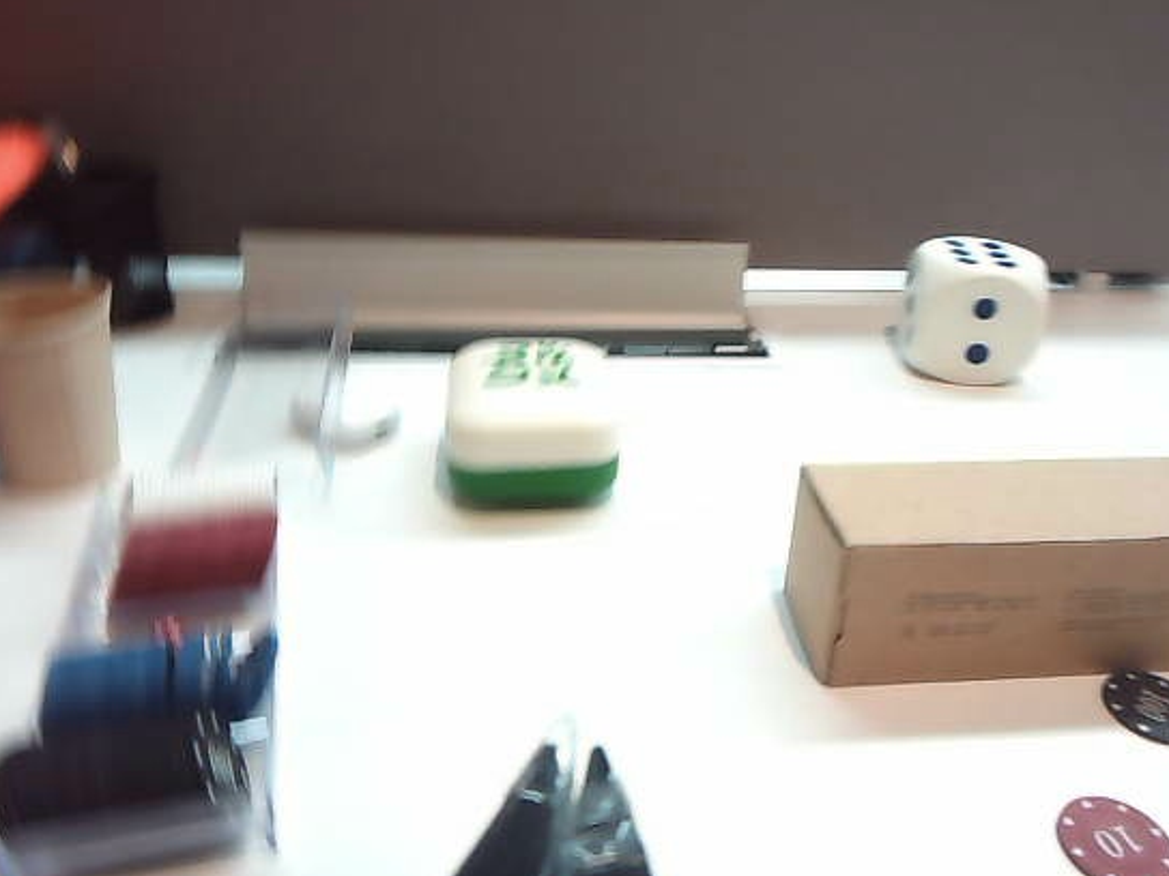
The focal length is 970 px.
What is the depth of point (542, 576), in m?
0.443
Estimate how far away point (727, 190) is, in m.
0.755
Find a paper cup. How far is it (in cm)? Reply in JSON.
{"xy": [31, 327], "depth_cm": 48.1}
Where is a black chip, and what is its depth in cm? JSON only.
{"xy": [1152, 705], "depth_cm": 39.1}
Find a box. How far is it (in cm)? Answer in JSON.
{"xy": [985, 570], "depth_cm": 37.7}
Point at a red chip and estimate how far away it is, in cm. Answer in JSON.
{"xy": [1114, 842], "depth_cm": 32.9}
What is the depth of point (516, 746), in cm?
35.1
